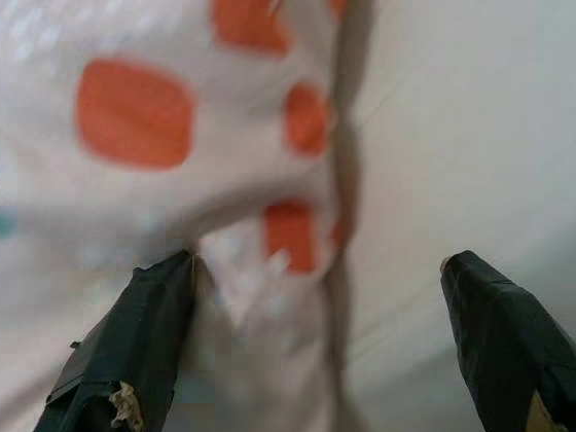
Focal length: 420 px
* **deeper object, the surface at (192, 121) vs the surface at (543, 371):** The surface at (192, 121).
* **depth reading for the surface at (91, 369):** 7 centimeters.
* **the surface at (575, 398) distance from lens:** 6 centimeters.
